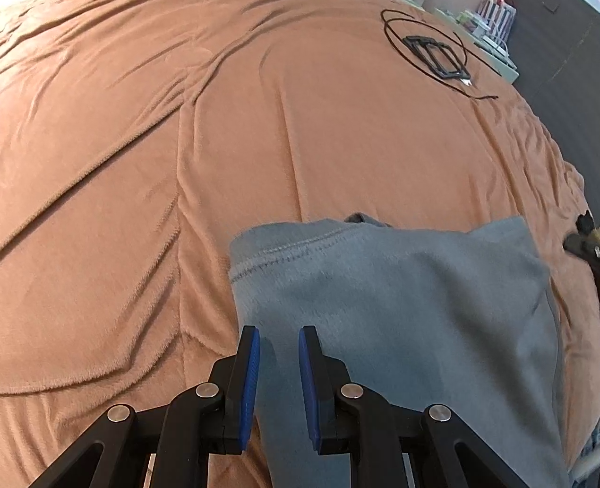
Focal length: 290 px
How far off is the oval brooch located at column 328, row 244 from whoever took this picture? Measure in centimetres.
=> The camera can't see the oval brooch from here.
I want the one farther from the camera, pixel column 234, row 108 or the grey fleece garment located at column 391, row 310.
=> Pixel column 234, row 108.
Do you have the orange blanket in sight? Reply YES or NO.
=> YES.
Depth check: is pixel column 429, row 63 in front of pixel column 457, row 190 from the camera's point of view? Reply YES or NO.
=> NO.
